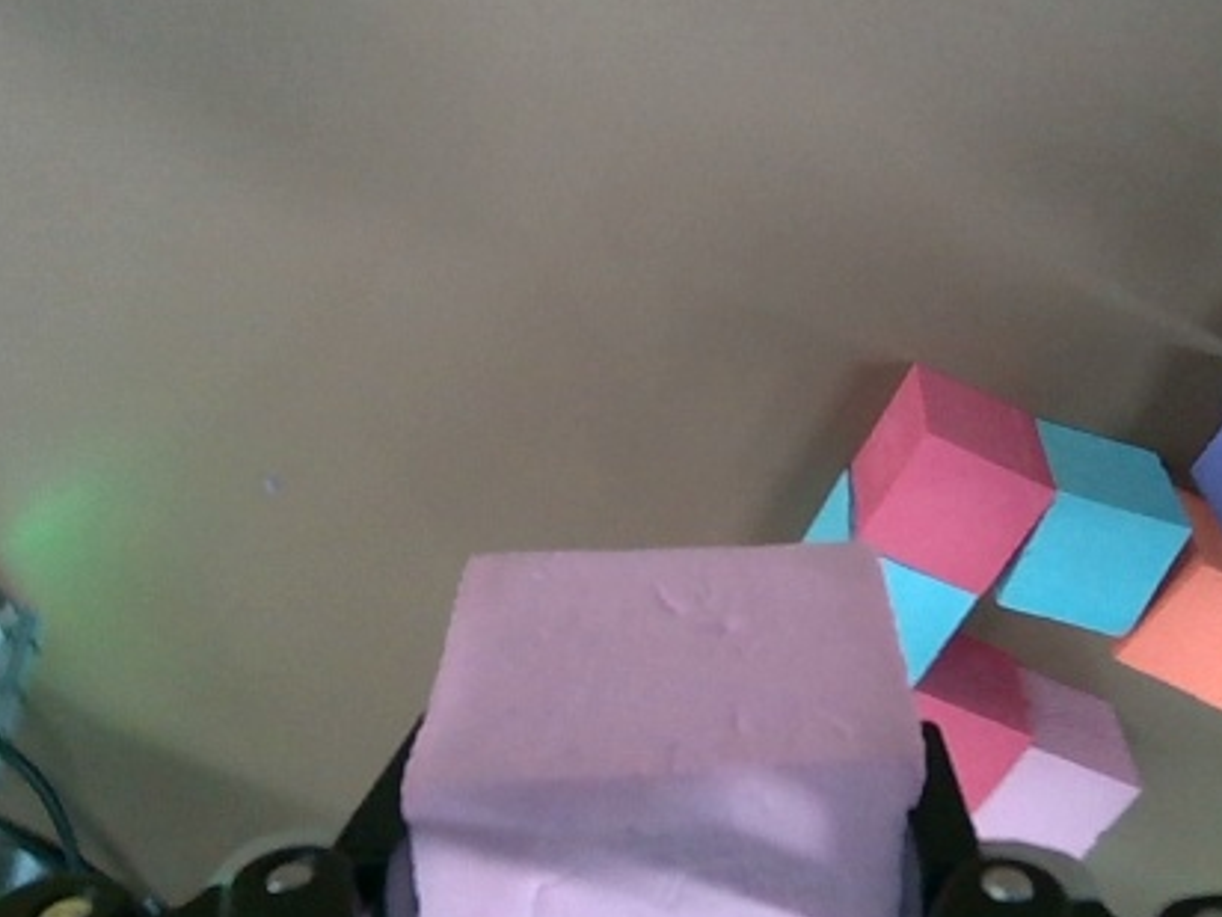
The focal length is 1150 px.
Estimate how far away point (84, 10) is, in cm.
44.6
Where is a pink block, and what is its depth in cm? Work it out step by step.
Pixel: (956, 482)
Edges: (868, 440), (1032, 522)
Apparent size = sqrt((1032 - 868)^2 + (522 - 440)^2) = 183 px
Physical size ≈ 7.7 cm
Distance from the camera = focal length * physical size / apparent size = 1150 * 7.7 / 183 = 48.4 cm
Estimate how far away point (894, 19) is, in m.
0.429
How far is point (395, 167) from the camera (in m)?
0.468
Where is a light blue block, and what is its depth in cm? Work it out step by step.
Pixel: (1107, 541)
Edges: (1077, 623), (1123, 442)
Apparent size = sqrt((1123 - 1077)^2 + (623 - 442)^2) = 187 px
Physical size ≈ 8.1 cm
Distance from the camera = focal length * physical size / apparent size = 1150 * 8.1 / 187 = 49.8 cm
